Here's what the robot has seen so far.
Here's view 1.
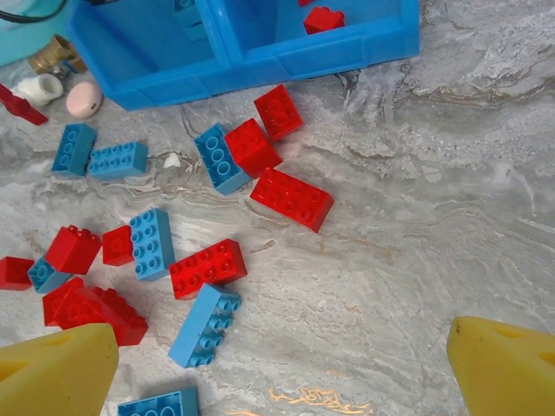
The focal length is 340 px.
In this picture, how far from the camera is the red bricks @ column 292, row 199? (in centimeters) 27.7 cm.
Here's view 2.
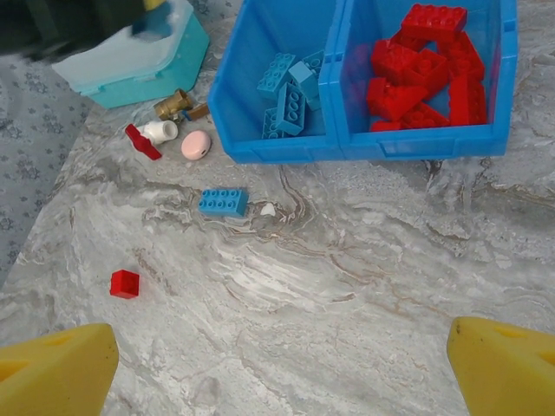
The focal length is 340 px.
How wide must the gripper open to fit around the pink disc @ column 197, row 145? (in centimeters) 5.1 cm.
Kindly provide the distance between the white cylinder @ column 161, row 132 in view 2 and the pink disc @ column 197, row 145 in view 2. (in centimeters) 7.4 cm.
